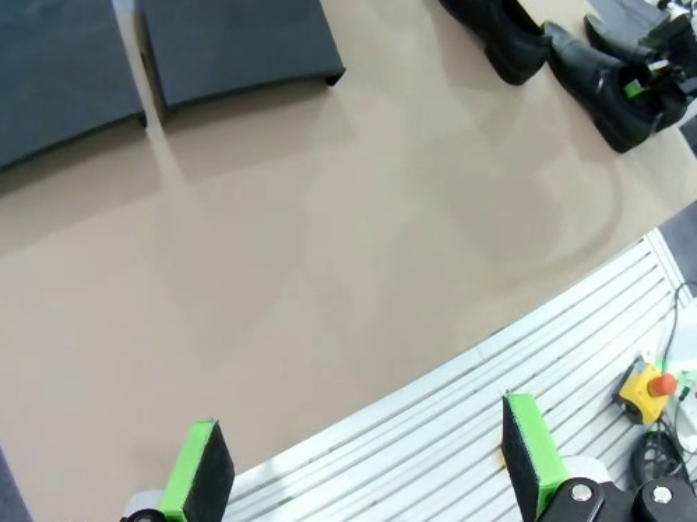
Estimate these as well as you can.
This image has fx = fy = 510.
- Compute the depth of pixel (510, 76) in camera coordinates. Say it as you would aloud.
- Seventy-two centimetres
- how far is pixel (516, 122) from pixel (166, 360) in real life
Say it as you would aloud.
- Fifty-eight centimetres
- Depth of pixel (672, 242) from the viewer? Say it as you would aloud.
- Two hundred one centimetres
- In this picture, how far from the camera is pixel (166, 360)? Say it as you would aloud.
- Forty-eight centimetres
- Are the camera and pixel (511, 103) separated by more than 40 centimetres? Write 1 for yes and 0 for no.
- 1
